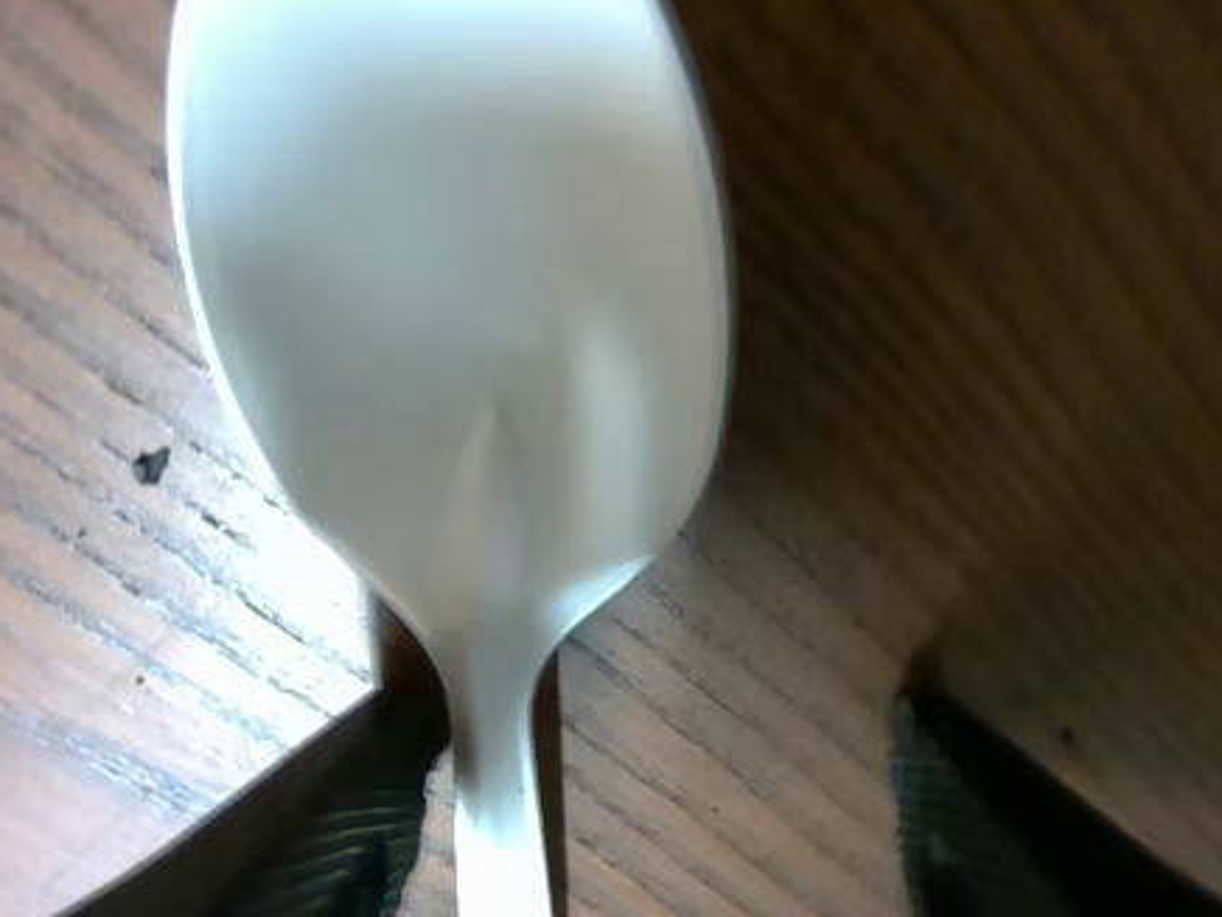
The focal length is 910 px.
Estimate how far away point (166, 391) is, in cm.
7.7
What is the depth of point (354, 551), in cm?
7.9
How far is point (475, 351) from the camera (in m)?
0.07
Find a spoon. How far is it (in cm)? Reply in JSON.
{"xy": [447, 183], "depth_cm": 6.5}
